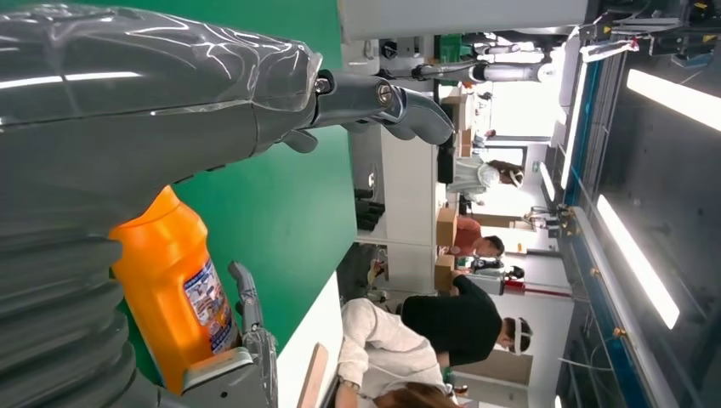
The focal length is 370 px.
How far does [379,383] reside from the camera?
42.55 inches

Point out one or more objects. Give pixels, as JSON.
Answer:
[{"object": "bottle", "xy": [174, 297]}]
